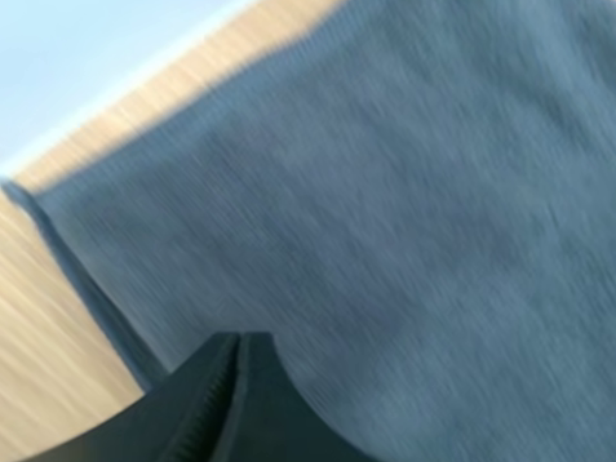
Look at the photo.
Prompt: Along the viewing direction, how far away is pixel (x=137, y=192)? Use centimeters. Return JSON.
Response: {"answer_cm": 16.2}

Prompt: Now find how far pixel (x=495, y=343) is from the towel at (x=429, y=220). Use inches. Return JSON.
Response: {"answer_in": 1.7}

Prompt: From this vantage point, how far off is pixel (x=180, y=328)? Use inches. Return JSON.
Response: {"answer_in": 5.8}

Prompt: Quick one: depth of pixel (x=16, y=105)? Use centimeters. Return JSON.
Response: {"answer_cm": 16.3}

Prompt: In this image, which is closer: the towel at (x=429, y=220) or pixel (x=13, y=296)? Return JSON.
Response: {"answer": "pixel (x=13, y=296)"}

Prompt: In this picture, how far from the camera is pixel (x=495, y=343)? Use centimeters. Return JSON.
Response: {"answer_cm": 15.6}

